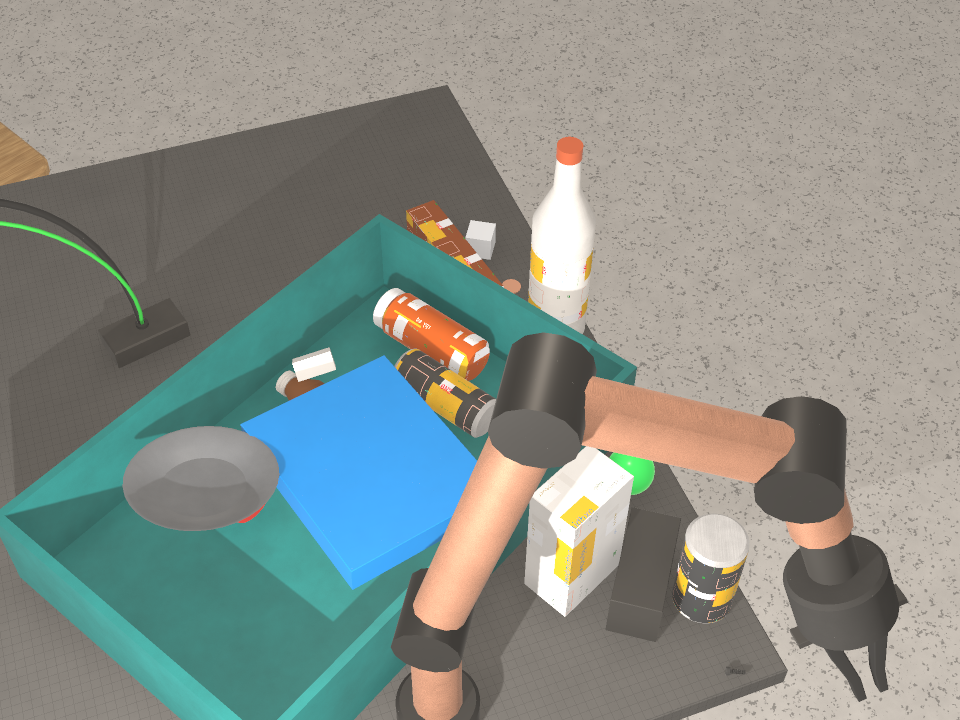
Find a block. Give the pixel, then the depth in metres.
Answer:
(314,364), 1.553 metres

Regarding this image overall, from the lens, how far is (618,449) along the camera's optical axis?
92.1 centimetres

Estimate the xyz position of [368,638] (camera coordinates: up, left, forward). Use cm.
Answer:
(-27.1, 10.8, 125.8)

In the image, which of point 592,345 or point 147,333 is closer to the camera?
point 592,345

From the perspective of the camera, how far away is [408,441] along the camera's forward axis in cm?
145.2

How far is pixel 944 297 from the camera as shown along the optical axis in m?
2.996

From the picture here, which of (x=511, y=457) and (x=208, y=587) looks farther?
(x=208, y=587)

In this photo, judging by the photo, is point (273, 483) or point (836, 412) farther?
point (273, 483)

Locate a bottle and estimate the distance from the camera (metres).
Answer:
(563, 242), 1.526 metres

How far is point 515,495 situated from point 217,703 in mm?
427

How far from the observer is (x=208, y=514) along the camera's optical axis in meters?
1.372

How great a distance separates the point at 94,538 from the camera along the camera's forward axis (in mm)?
1467

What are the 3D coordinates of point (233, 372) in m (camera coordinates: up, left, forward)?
(-0.015, 0.295, 1.549)

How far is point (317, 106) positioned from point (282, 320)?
1.967 metres

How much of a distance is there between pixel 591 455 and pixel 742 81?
241.6 centimetres

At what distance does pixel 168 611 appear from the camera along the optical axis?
140.7cm

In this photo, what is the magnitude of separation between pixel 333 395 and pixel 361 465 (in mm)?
108

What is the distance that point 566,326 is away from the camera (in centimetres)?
152.7

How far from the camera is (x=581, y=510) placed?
129.5 centimetres
